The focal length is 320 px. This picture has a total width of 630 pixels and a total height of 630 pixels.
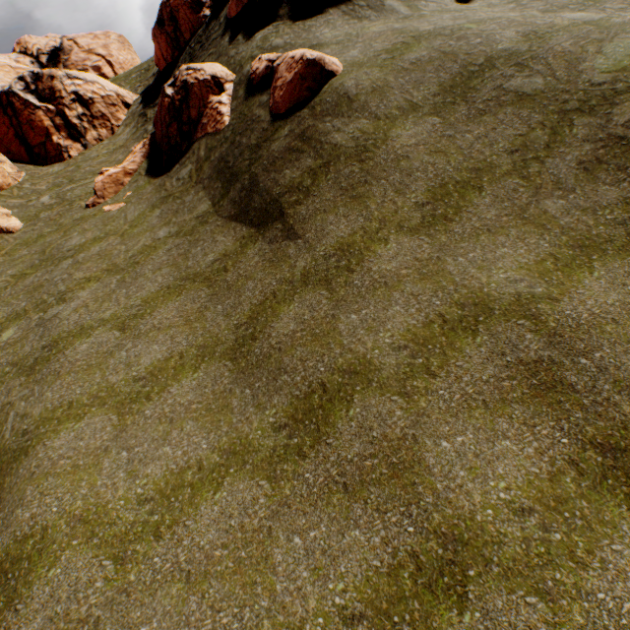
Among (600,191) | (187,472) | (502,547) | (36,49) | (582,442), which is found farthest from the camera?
(36,49)

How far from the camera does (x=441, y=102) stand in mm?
10320

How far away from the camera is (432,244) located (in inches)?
319

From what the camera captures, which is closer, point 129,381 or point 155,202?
point 129,381

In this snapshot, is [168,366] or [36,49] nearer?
[168,366]

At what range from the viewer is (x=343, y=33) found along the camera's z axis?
14.1 metres

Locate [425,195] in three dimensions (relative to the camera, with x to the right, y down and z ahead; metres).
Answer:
(3.12, -3.37, 8.88)

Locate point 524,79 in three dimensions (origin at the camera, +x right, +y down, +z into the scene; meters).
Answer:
(6.54, -7.37, 9.84)

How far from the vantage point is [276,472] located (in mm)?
6098

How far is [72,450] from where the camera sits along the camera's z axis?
726 cm

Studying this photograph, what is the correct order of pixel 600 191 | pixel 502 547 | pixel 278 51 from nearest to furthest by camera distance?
pixel 502 547 → pixel 600 191 → pixel 278 51

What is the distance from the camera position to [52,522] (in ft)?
20.1

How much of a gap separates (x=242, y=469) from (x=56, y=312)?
32.5 feet

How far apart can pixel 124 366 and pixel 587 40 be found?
17013 mm

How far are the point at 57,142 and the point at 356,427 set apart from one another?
98.2 feet

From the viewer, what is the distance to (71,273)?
12.9 m

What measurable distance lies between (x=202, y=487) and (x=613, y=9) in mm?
21937

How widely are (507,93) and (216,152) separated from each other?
36.7 ft

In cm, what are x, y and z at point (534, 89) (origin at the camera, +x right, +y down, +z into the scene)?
(667, -687, 959)

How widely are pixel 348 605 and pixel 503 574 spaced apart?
2.26 meters

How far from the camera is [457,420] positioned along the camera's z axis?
5.73 m

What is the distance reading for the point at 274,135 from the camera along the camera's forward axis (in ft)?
39.2

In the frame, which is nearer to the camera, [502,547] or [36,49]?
[502,547]
